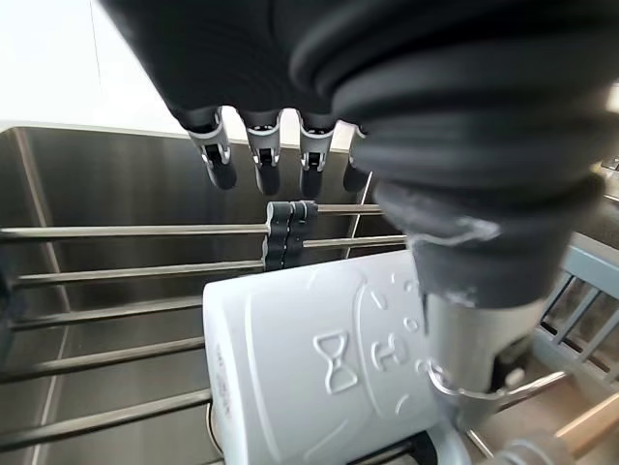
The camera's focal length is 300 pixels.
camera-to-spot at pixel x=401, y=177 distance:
6.1 centimeters
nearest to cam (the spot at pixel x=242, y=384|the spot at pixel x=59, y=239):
The spot at pixel x=242, y=384
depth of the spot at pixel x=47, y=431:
13.1 centimeters
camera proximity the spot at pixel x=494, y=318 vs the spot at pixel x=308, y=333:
The spot at pixel x=494, y=318
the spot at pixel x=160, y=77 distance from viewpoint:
7.0 centimeters
